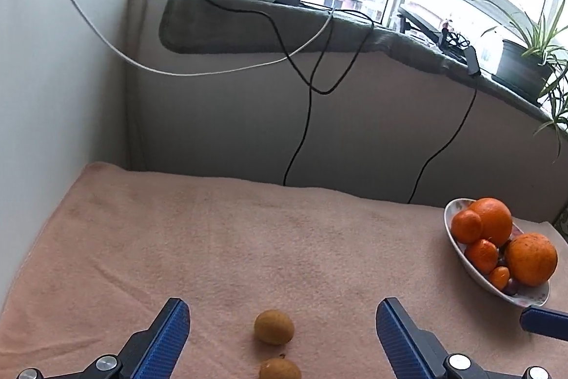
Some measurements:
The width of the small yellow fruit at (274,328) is 27 mm.
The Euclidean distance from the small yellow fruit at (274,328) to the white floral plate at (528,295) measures 298 mm.
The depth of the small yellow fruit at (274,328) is 190 mm.
